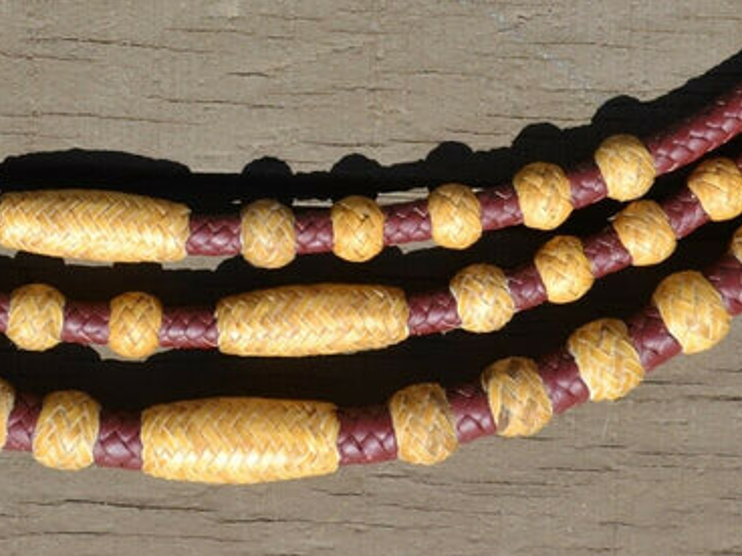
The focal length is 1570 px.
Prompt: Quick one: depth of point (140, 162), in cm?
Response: About 42.9 cm.

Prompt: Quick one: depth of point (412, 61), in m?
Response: About 0.431 m.

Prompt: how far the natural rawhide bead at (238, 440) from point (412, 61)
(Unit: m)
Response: About 0.112 m.

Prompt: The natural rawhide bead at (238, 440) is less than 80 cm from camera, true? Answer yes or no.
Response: Yes.

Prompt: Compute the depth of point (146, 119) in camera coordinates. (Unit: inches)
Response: About 16.9 in.

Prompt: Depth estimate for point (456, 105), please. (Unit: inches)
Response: About 17.0 in.

